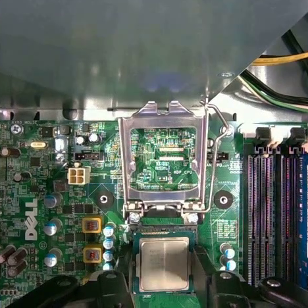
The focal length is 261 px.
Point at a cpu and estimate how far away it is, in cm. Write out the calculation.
Location: (163, 263)
Opposite edges: (164, 237), (164, 291)
Apparent size = 291 - 237 = 54 px
True size ~ 3.3 cm
Depth = focal length * true size / apparent size = 261 * 3.3 / 54 = 15.9 cm
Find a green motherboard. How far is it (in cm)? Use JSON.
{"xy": [32, 163], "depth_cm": 16.6}
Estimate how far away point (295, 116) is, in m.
0.17
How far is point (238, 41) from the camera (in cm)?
7.0
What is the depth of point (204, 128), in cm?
14.1
